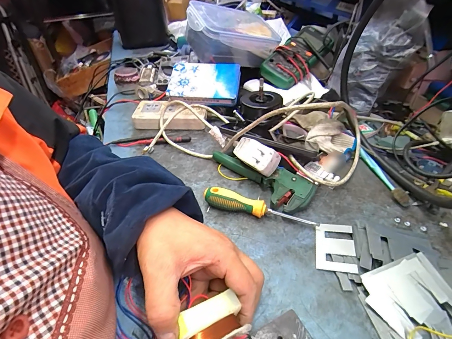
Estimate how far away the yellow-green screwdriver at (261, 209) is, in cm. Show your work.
Opposite edges: (203, 192), (319, 225)
Actual size parallel to the image plane ≈ 16.5 cm
Apparent size = √((319 − 203)² + (225 − 192)²) = 121 px
Focal length ≈ 250 px
Distance = focal length × actual size ÷ apparent size = 250 × 16.5 ÷ 121 = 34.1 cm
